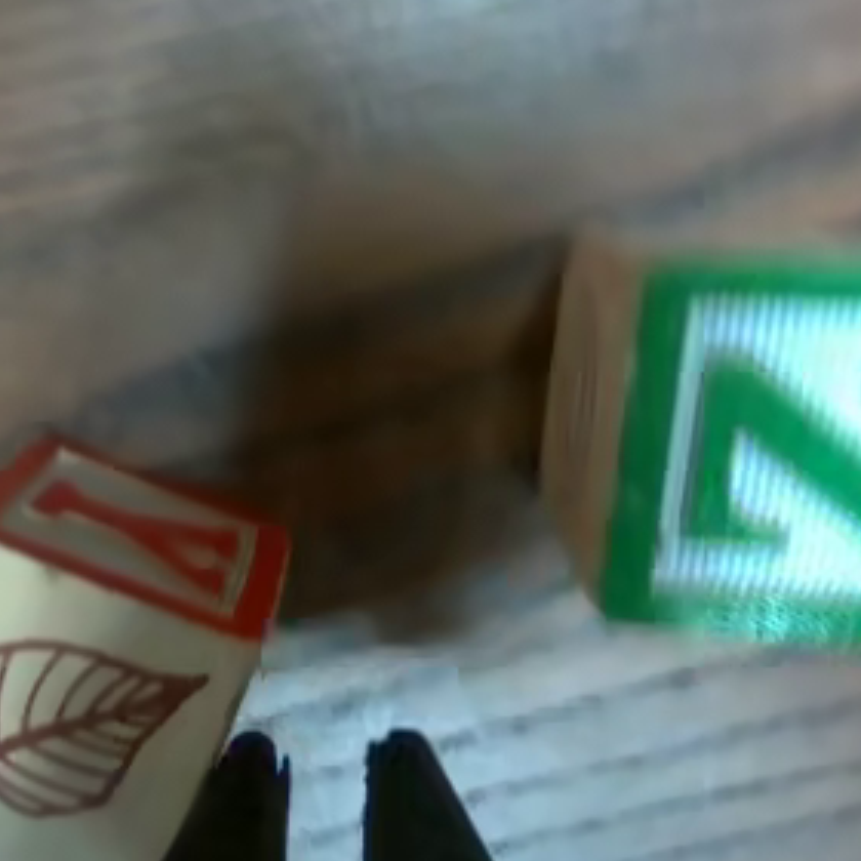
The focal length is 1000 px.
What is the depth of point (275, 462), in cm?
10.9
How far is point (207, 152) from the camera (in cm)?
10.1
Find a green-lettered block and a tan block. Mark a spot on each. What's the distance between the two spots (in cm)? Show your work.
Green-lettered block: at (791, 385), depth: about 7.4 cm
Tan block: at (96, 591), depth: about 8.2 cm
Difference in the image plane: about 5.6 cm
Depth difference = 8.2 - 7.4 = 0.8 cm
Straight-line distance = sqrt(difference in the image plane^2 + depth difference^2) = sqrt(5.6^2 + 0.8^2) = 5.7 cm
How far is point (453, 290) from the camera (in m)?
0.103
